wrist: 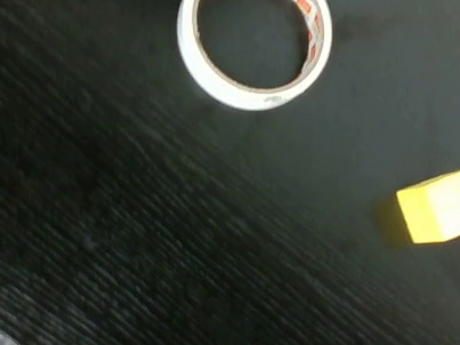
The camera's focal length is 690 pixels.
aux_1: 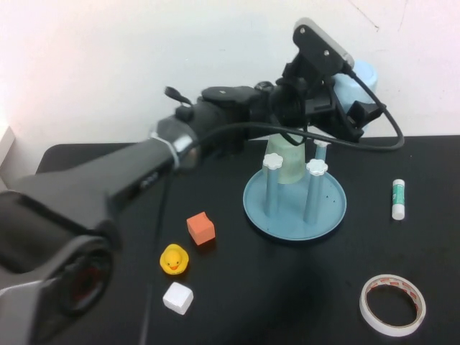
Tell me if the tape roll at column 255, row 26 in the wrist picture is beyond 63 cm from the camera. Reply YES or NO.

NO

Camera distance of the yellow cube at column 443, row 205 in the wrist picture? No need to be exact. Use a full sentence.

The z-distance from the camera to the yellow cube at column 443, row 205 in the wrist picture is 42 cm.

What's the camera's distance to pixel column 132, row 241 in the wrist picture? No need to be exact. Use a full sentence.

The distance between the camera and pixel column 132, row 241 in the wrist picture comes out to 40 cm.

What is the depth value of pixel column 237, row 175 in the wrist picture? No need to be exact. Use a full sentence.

By my estimate, pixel column 237, row 175 in the wrist picture is 42 cm from the camera.

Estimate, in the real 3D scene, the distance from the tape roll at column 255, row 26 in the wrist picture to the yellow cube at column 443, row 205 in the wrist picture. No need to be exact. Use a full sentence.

The distance separating the tape roll at column 255, row 26 in the wrist picture and the yellow cube at column 443, row 205 in the wrist picture is roughly 16 cm.

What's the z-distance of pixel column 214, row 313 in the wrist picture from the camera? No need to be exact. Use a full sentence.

The estimated depth of pixel column 214, row 313 in the wrist picture from the camera is 41 cm.

